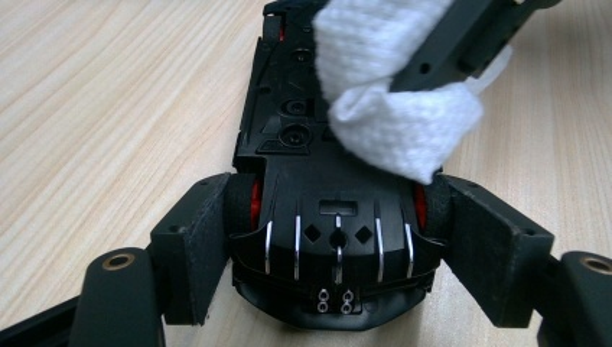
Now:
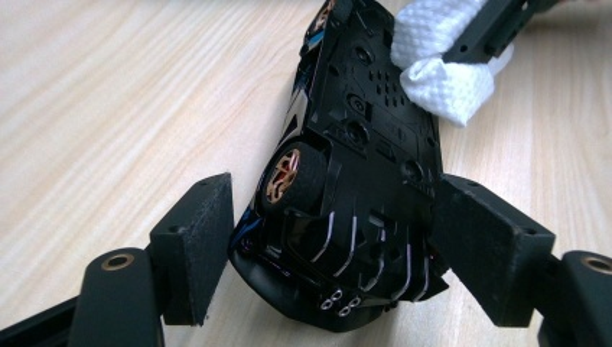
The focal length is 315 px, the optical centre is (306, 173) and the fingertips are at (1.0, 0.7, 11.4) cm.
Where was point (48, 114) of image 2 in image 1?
[33, 116]
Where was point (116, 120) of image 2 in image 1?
[106, 119]
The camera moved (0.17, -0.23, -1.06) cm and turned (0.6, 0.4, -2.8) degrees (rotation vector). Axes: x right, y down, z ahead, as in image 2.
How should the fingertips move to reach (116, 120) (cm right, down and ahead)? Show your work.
In image 1: (106, 119)
Lens distortion: small
With the camera's turn undone = (106, 119) rotated by (-0.6, -0.4, 2.8) degrees = (106, 112)
Disparity in x = 106 - 116 = -10 px
Pixels from centre = 106 - 306 = -200 px
Depth = (focal length × move right - pixels from centre × move ahead) / disparity = (315 × 0.17 - (-200) × (-1.06)) / (-10) = (53.55 - 212) / (-10) = -158.45 / (-10) = 15.8 cm
Right of the camera = (x - centre x) × depth / focal length = (116 - 306) × 15.8 / 315 = -9.5 cm
Down from the camera = (y - centre y) × depth / focal length = (120 - 173) × 15.8 / 315 = -2.7 cm
Offset = (right, down, depth) - fingertips = (-9.5, -2.7, 15.8) - (1.0, 0.7, 11.4) = (-10.5, -3.4, 4.4) cm
Would the fingertips close on that exact spot? no
